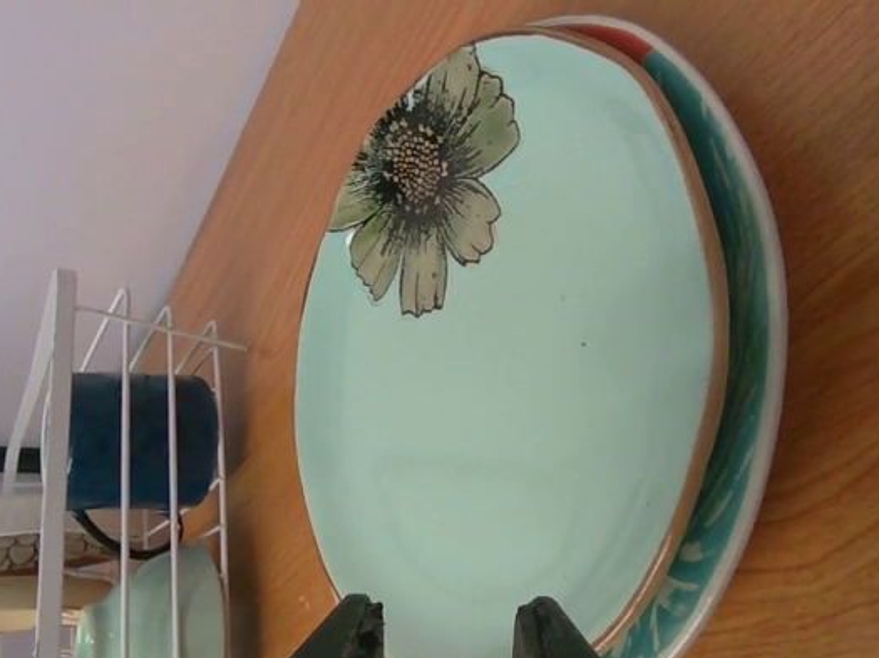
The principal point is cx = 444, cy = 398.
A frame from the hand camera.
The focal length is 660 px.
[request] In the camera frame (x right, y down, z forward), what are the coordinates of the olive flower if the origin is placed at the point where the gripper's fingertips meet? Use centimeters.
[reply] (-1.2, -11.5, 14.1)
